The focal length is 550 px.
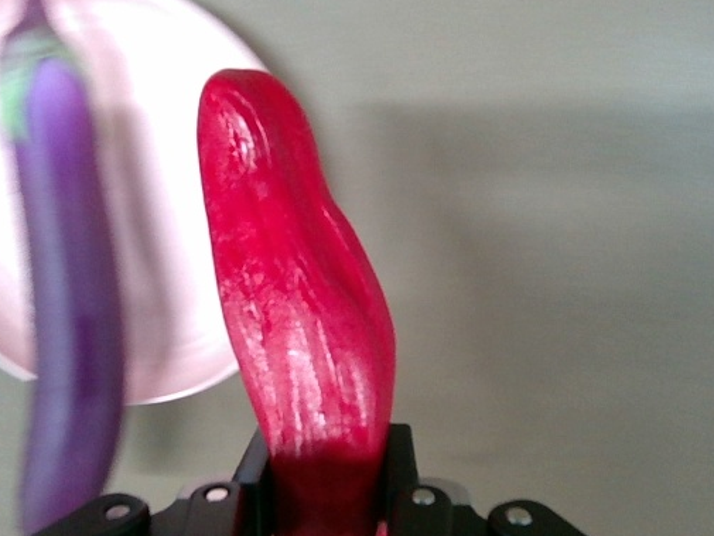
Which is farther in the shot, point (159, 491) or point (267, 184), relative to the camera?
point (159, 491)

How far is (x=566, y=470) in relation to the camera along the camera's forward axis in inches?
11.51

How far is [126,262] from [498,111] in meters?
0.195

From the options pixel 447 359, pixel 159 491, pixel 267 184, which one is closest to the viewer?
pixel 267 184

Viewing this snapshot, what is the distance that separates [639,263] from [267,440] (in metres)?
0.210

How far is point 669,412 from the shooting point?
0.913 ft

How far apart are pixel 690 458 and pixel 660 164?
158 mm

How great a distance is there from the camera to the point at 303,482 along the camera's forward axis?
0.408ft

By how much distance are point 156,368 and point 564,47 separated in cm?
24.8

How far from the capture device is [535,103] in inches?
9.63

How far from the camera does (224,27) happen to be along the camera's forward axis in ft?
0.758

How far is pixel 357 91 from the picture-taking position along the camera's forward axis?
250 millimetres

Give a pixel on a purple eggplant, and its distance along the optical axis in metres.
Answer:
(64, 276), 0.228 metres

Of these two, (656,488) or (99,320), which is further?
(656,488)

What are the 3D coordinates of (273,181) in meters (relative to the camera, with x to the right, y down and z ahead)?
(-0.017, -0.017, 0.111)

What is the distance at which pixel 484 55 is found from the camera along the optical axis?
0.241m

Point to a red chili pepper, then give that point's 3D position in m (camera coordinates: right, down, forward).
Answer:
(296,347), at (-0.013, 0.017, 0.116)

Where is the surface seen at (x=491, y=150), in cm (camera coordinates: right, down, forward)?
(6.2, -5.4, 25.2)

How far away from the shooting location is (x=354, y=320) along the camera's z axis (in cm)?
11.6
